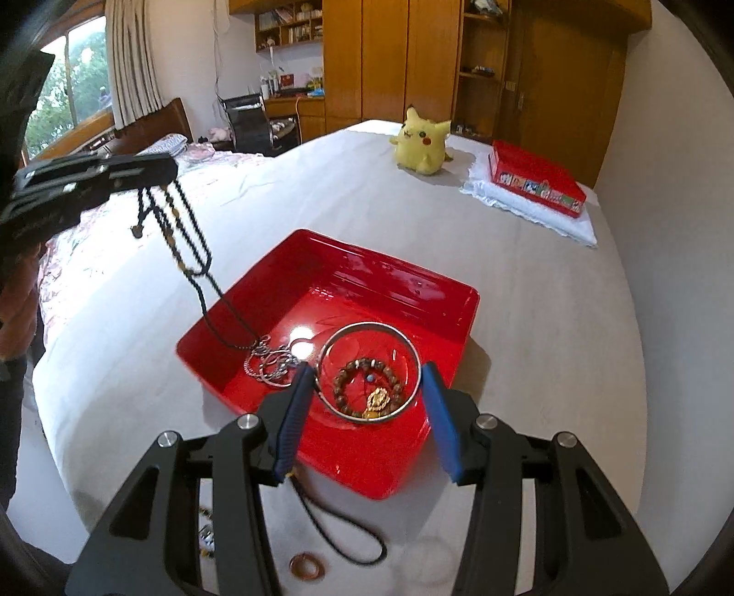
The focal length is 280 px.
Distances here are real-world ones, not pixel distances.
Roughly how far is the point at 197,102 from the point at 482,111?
8.609ft

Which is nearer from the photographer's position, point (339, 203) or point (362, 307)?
point (362, 307)

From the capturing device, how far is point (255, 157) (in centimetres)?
162.5

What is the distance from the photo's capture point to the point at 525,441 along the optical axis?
0.066 meters

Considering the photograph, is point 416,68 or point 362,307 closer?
point 362,307

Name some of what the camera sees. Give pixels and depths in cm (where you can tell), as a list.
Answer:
- yellow plush toy (421,145): 56.6 cm
- silver bangle (415,362)
- brown bead bracelet (353,367)
- black bead necklace (192,247)
- black cord (339,531)
- red tray (399,285): 33.9 cm

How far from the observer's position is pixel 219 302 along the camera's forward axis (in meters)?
0.279

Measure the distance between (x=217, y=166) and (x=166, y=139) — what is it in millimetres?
740

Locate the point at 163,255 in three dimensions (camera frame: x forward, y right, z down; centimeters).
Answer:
(43.4, -39.7, -8.8)

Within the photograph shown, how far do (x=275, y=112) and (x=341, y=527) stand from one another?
297.2 cm

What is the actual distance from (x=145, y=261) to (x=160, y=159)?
1.489 feet

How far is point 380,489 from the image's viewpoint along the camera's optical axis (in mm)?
216

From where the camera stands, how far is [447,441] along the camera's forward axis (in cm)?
7.3

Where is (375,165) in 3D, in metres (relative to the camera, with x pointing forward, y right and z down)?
(0.669, 0.020, -0.349)

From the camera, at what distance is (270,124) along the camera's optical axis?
1.969m

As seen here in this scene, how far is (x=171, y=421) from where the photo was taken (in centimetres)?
24.1

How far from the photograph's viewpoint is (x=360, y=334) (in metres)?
0.333

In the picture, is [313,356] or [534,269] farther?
[534,269]
